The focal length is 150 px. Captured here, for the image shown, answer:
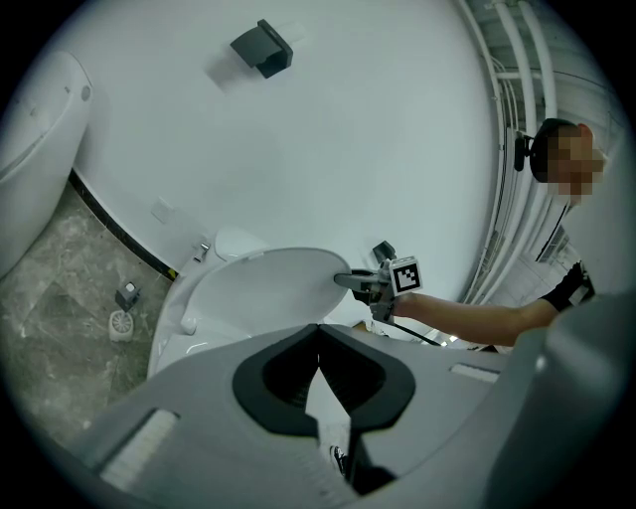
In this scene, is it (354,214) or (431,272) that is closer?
(354,214)

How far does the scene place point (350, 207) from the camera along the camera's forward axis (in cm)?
72.0

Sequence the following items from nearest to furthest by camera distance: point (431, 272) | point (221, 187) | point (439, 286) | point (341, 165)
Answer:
point (221, 187) < point (341, 165) < point (431, 272) < point (439, 286)

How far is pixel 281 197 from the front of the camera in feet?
1.991

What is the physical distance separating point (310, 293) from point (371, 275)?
0.171 meters

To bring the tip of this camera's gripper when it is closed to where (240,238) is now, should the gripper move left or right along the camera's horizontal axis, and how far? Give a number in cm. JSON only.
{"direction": "left", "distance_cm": 24.0}

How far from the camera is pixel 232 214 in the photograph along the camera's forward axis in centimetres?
58.4

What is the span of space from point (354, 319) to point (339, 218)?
112.1 cm

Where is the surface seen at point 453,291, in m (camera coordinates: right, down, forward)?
(2.383, 0.695, 2.053)

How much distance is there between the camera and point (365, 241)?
872mm

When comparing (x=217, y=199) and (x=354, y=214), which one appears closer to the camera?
(x=217, y=199)

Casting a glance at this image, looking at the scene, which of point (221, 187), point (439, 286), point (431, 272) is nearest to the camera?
point (221, 187)

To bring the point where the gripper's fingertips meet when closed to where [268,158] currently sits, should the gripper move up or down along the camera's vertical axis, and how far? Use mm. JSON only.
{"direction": "up", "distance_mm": 412}

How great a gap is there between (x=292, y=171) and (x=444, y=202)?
3.545 ft

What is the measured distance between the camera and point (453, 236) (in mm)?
1137

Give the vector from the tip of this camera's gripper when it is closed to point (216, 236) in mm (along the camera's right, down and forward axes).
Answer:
(-290, -98, 260)

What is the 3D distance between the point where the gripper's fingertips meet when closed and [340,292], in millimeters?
301

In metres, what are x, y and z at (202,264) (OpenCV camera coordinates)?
(-0.298, 0.033, 0.332)

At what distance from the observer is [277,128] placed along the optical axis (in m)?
0.449

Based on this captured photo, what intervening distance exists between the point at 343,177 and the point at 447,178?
2.637 feet

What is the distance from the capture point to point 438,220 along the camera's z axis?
3.143ft

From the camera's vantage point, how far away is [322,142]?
0.520m

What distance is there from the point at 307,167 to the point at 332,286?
47.8 cm

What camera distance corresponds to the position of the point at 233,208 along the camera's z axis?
0.571m

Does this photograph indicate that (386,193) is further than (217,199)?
Yes

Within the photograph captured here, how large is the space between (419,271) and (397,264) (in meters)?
0.051

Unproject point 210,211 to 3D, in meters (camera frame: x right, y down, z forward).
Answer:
(-0.455, -0.174, 0.546)
